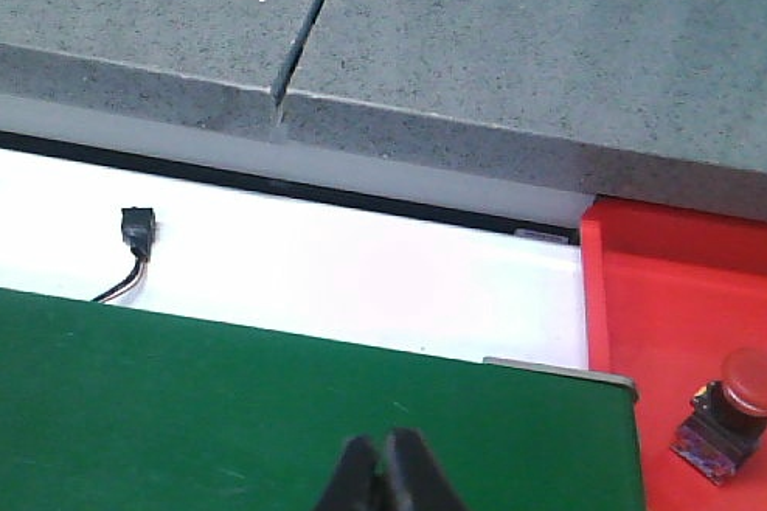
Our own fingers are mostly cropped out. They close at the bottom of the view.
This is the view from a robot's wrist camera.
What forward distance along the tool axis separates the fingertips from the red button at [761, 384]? 0.244 m
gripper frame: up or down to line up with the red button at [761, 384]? down
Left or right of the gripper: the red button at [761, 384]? right
